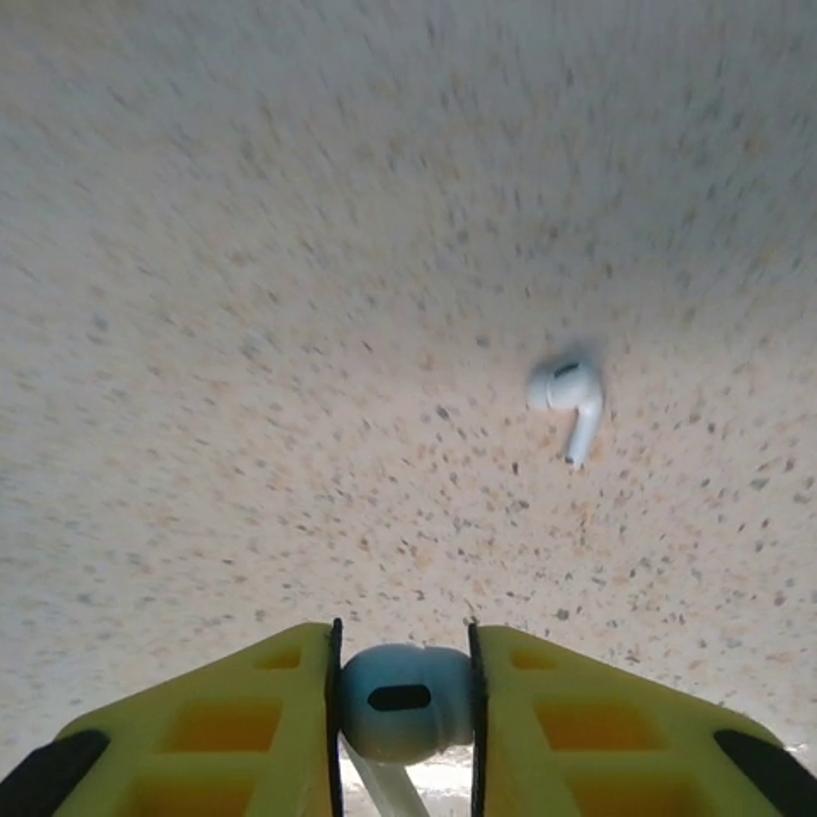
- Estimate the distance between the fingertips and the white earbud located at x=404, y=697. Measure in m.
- 0.01m
